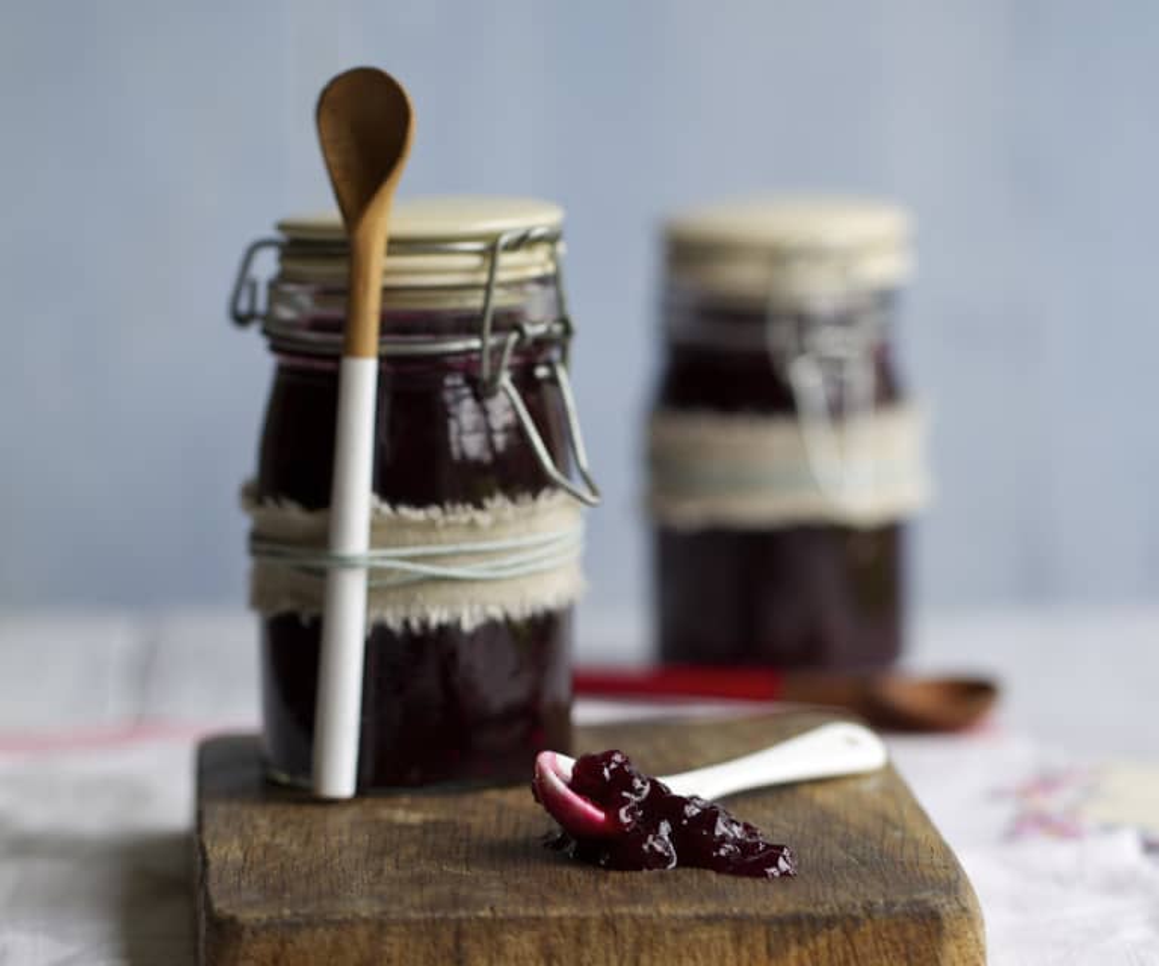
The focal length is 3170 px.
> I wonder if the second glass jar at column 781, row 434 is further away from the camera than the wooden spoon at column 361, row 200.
yes
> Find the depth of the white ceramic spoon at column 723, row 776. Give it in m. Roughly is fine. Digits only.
0.81
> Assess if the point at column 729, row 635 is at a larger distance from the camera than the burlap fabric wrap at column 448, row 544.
yes
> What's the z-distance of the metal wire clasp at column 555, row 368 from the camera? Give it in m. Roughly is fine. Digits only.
0.83
